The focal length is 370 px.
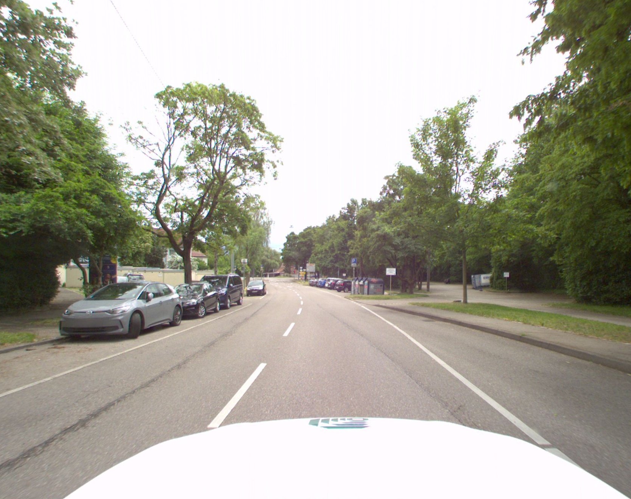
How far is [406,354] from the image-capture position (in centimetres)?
718

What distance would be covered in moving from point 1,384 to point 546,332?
36.2ft

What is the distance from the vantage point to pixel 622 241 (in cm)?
1530

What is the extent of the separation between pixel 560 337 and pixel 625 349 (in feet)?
4.84

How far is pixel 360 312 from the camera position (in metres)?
16.3

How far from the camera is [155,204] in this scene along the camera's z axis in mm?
21597

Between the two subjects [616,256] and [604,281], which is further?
[604,281]

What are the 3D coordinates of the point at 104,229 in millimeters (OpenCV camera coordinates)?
(-7520, -664, 13691)

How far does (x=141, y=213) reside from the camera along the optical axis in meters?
14.6

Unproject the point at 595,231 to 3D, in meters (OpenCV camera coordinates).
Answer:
(12.88, -0.82, 16.31)

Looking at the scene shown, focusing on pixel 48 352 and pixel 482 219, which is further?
pixel 482 219

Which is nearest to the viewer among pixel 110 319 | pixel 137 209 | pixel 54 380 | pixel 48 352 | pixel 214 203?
pixel 54 380

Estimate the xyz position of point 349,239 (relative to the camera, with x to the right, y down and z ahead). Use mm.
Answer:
(5407, -1464, 56805)

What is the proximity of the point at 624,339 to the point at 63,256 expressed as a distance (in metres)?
19.8

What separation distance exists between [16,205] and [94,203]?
226cm

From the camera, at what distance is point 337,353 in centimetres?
747

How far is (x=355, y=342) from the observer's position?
875 centimetres

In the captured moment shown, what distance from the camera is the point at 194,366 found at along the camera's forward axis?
6.58 m

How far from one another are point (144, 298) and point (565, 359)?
34.5 ft

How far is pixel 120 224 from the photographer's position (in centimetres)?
1517

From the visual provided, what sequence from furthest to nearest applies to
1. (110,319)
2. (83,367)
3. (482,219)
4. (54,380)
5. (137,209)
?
(482,219) → (137,209) → (110,319) → (83,367) → (54,380)

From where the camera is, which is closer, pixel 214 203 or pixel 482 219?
pixel 482 219

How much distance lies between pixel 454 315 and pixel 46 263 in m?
17.4
